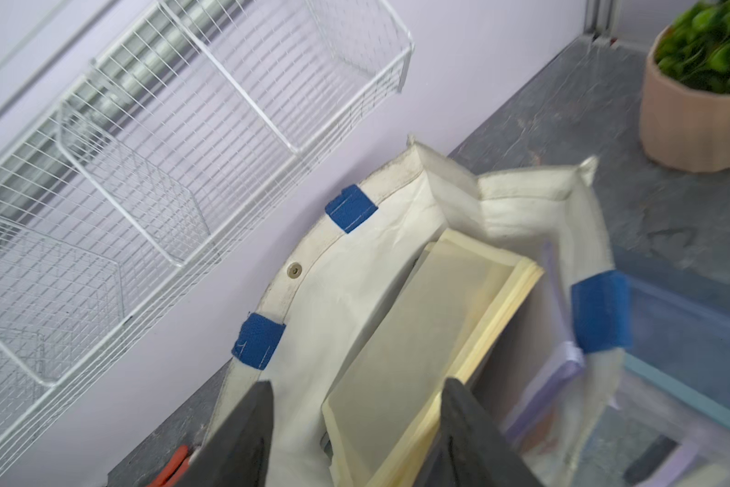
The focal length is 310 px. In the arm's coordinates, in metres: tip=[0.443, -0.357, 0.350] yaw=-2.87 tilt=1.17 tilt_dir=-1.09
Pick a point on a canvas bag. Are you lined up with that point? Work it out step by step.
Canvas bag: at (331, 292)
Where the gripper would land if lowered vertically: (483, 452)
Error right in the picture ≈ -0.100 m
Error up in the picture ≈ 0.125 m
Picture right, in the arm's axes = (cos(yaw), sin(yaw)) = (cos(-2.87), sin(-2.87)) = (-0.963, -0.268)
Picture up, in the arm's axes = (-sin(yaw), cos(yaw)) = (0.268, -0.963)
Move = error right * picture right + error up * picture up = -0.100 * (-0.963, -0.268) + 0.125 * (0.268, -0.963) = (0.130, -0.094) m
Target = tip + move = (0.443, -0.357) + (0.130, -0.094) = (0.573, -0.451) m
Distance to move = sqrt(0.130^2 + (-0.094)^2) = 0.160 m
Lined up (within 0.02 m)? 0.160 >= 0.02, so no
